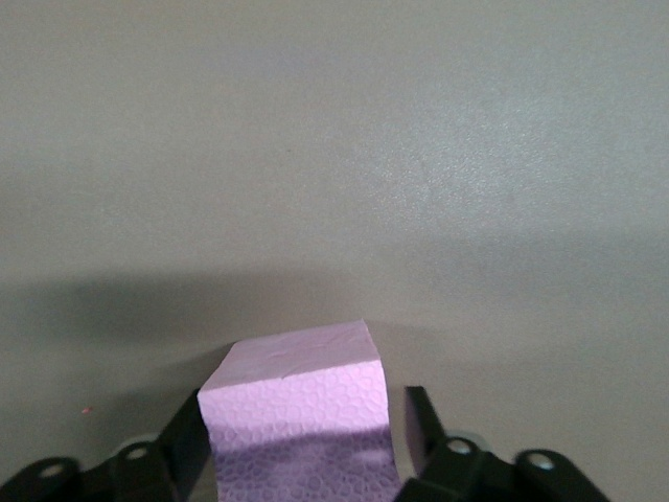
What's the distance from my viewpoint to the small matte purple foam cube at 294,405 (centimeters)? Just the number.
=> 12.7
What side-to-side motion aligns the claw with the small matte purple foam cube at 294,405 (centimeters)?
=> left 0.3
